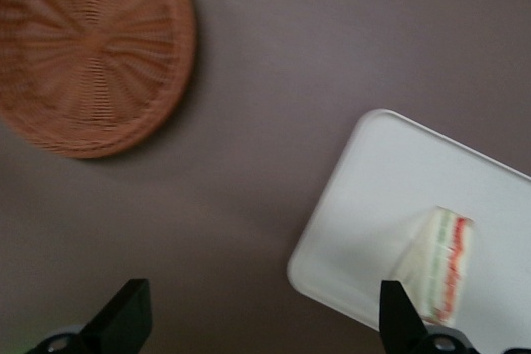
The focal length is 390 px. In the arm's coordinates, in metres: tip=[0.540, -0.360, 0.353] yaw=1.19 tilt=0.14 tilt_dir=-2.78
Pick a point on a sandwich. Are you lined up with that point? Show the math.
Sandwich: at (439, 259)
Going straight down, the gripper lands at: (313, 182)
Offset right in the picture ≈ 0.152 m
Offset up in the picture ≈ -0.087 m
Picture right, in the arm's axes = (cos(yaw), sin(yaw)) = (cos(1.19), sin(1.19)) = (0.372, 0.928)
Picture up, in the arm's axes = (-sin(yaw), cos(yaw)) = (-0.928, 0.372)
Move = offset right × picture right + offset up × picture up = 0.152 × (0.372, 0.928) + (-0.087) × (-0.928, 0.372) = (0.137, 0.109) m
New position = tip + move = (0.540, -0.360) + (0.137, 0.109) = (0.677, -0.251) m
Length of the move = √(0.137² + 0.109²) = 0.175 m
Lined up (within 0.02 m)? 0.175 ≥ 0.02, so no
